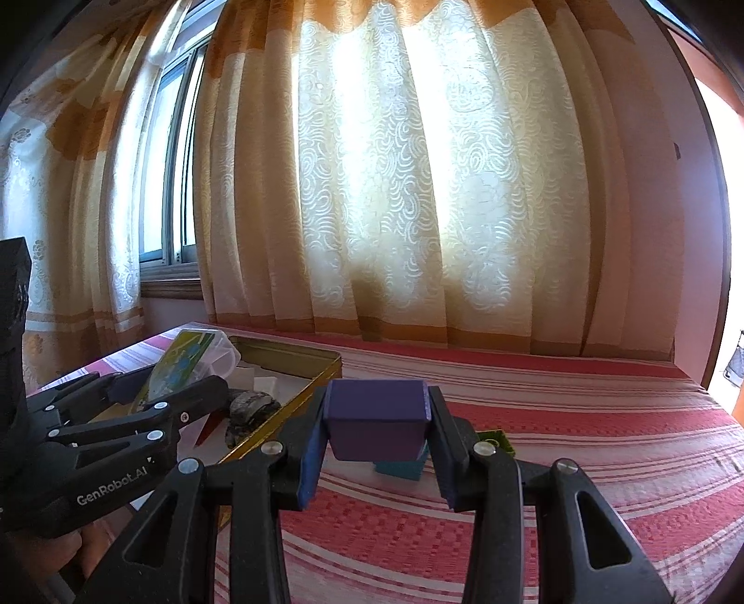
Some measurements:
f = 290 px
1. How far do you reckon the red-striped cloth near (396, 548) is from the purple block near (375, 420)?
About 12.9 centimeters.
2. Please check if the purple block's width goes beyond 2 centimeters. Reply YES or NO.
YES.
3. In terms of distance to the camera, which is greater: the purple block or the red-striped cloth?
The red-striped cloth.
